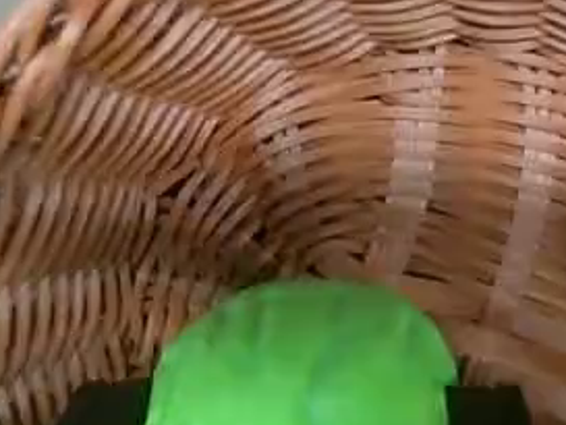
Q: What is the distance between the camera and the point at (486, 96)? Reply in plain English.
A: Around 0.196 metres.
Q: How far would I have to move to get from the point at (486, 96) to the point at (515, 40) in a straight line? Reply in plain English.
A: About 0.016 metres apart.
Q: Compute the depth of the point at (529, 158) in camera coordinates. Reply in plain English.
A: The point at (529, 158) sits about 0.198 metres away.
